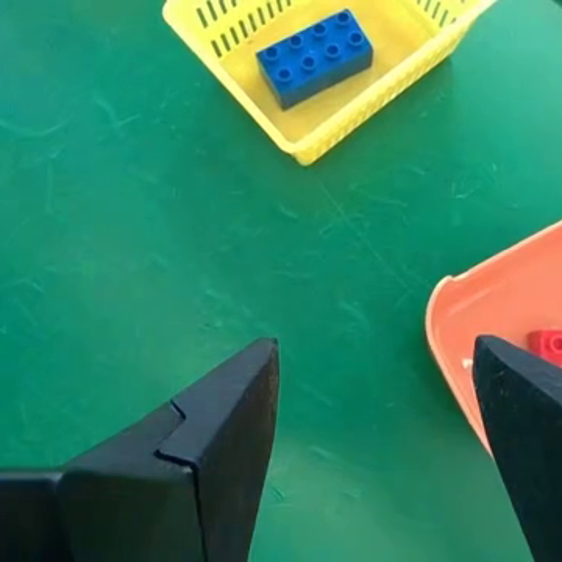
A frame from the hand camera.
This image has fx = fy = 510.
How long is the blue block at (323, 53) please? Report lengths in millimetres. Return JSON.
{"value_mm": 64}
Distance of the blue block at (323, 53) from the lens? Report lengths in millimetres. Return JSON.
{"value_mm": 298}
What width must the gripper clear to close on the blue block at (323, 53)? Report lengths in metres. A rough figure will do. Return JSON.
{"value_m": 0.04}
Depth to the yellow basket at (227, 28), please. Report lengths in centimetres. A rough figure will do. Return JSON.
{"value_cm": 30}
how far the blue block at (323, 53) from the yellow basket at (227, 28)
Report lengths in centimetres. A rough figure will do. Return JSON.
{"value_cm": 6}
